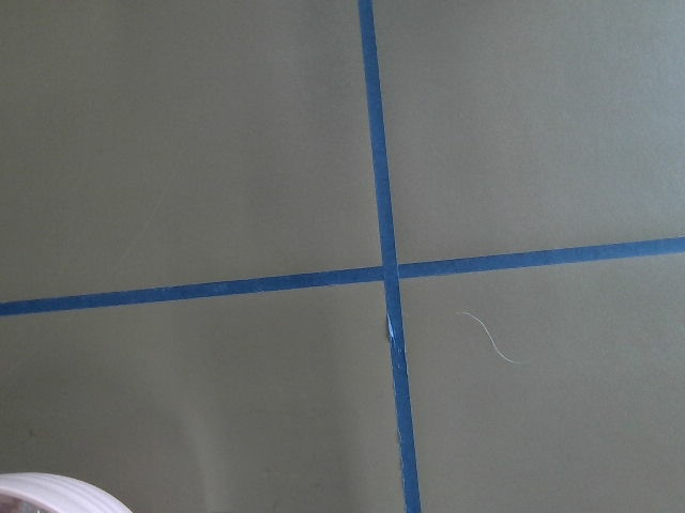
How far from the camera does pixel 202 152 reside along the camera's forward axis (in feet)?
1.17

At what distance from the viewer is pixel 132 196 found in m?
0.36

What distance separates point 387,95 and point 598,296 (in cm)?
20.0

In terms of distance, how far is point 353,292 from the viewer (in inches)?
13.51

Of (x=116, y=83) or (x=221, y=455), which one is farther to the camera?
(x=116, y=83)

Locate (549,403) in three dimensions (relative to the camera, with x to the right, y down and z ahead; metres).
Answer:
(0.137, 0.099, 0.329)

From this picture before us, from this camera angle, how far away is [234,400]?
0.34 metres

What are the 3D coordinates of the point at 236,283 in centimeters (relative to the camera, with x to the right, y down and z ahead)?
(-7.6, 2.0, 34.9)

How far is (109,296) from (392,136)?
0.23 m

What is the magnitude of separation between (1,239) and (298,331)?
231mm

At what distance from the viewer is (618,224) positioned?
1.097ft

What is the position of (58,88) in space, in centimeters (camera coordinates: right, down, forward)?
(-21.3, -12.5, 36.9)

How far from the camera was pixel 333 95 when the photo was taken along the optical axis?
0.35 m

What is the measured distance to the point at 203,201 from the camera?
0.35 m

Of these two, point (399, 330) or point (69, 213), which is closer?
point (399, 330)

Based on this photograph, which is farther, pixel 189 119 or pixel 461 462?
pixel 189 119

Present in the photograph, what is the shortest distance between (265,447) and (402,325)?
0.413ft

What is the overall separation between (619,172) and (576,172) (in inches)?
1.12

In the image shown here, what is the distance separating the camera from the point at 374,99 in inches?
13.83

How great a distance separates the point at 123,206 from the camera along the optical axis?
359 mm

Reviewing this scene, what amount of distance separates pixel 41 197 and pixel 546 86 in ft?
1.22
